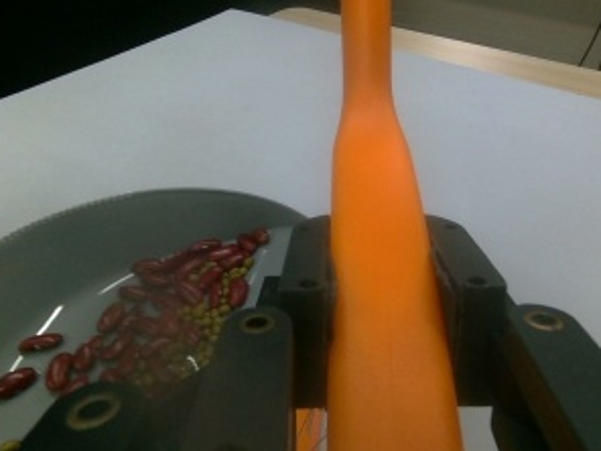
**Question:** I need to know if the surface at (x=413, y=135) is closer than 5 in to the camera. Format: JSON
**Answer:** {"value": false}

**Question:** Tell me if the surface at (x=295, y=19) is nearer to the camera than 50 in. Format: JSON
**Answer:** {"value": true}

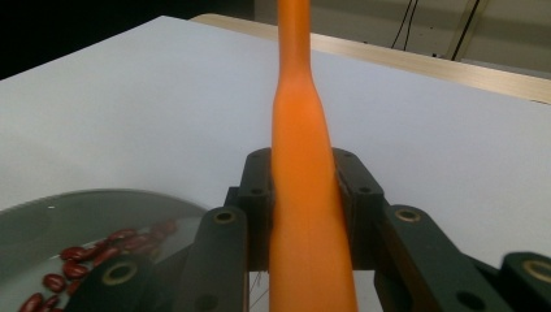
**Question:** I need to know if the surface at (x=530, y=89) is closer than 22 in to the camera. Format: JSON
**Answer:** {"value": true}

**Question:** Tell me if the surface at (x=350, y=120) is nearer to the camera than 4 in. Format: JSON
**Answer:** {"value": false}

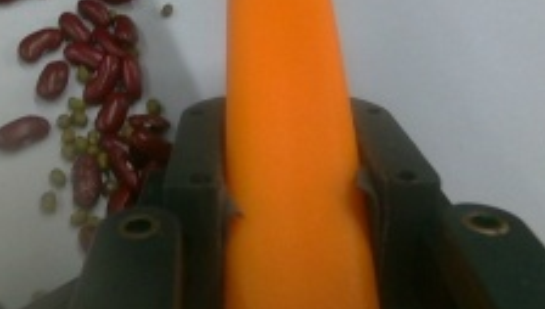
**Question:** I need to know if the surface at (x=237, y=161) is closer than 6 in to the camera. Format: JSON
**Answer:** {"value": true}

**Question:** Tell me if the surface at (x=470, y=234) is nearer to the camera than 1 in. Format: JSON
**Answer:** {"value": false}

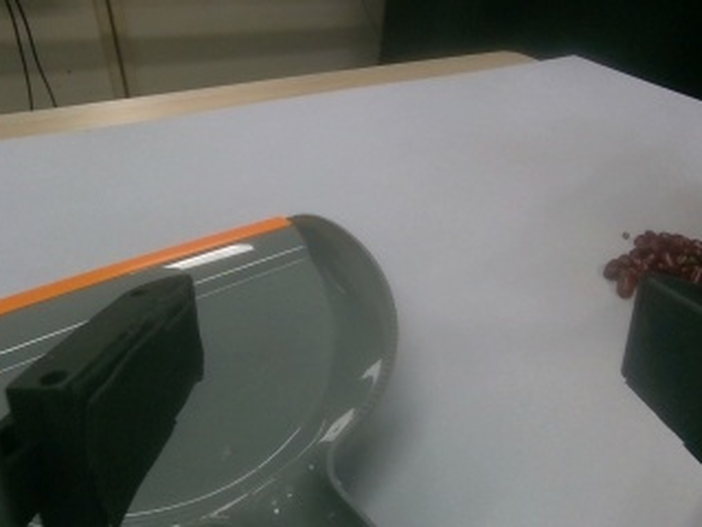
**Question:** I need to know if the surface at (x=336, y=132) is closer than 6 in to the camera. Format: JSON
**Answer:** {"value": false}

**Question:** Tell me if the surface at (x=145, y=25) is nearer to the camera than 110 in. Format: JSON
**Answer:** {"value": true}

